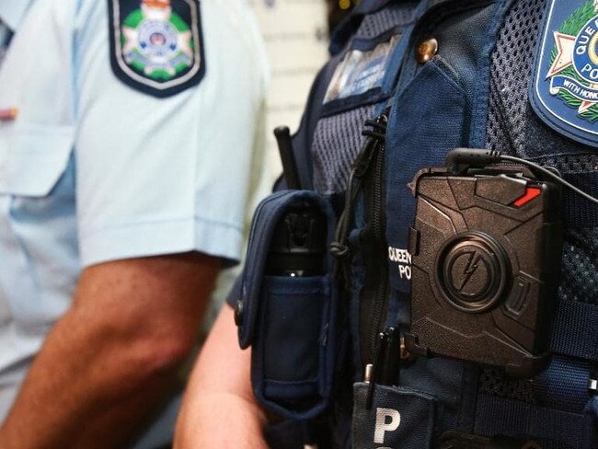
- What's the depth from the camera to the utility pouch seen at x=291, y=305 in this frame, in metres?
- ~0.54 m.
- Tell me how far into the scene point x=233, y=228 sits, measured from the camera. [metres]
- ~0.70 m.
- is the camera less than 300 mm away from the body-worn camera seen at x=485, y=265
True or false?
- False.
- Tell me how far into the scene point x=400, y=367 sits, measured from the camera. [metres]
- ~0.48 m.
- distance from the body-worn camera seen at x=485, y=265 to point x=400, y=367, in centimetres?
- ~8 cm.
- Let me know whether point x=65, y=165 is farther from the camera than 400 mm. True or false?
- True.
